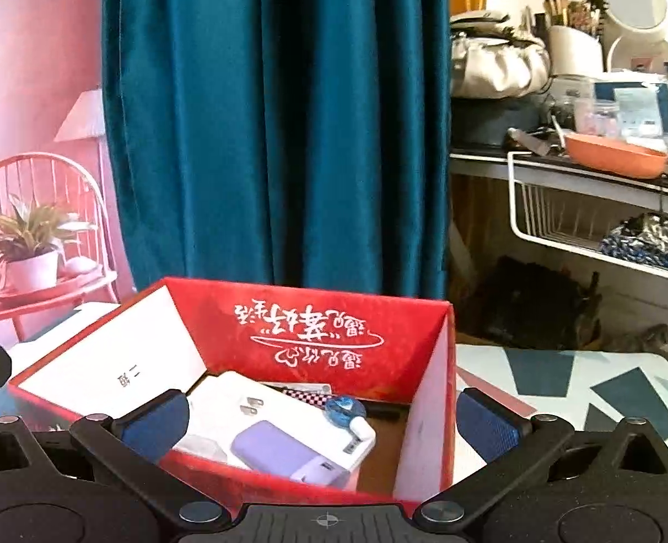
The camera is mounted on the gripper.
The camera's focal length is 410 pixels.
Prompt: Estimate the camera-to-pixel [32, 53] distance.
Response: approximately 664 mm

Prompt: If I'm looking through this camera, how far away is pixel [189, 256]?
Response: approximately 577 mm

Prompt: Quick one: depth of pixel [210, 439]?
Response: approximately 312 mm

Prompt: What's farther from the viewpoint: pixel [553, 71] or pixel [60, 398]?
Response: pixel [553, 71]

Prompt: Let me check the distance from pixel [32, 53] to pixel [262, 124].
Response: approximately 712 mm

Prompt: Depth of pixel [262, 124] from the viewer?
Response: approximately 497 mm

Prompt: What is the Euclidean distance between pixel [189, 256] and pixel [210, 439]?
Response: approximately 329 mm

